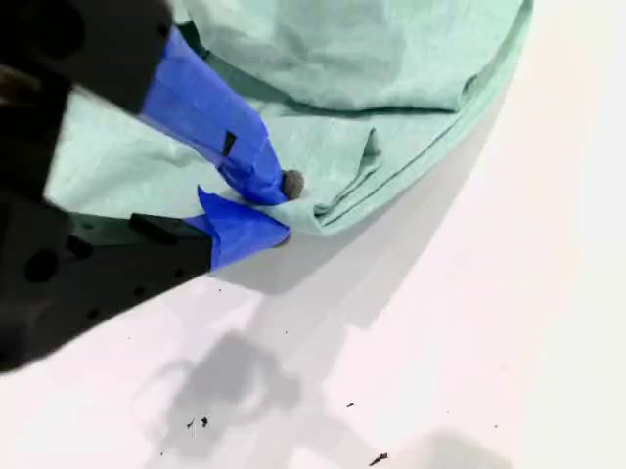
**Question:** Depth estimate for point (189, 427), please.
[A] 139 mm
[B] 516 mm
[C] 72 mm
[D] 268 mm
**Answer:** A

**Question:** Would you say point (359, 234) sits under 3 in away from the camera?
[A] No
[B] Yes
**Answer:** A

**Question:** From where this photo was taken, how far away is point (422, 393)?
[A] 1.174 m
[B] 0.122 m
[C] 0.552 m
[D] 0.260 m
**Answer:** B

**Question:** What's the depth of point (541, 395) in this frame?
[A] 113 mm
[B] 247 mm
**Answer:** A

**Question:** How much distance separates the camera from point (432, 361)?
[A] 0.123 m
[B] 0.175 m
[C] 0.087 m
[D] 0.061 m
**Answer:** A

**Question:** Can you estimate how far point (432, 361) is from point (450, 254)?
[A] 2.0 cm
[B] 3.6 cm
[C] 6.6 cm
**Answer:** B

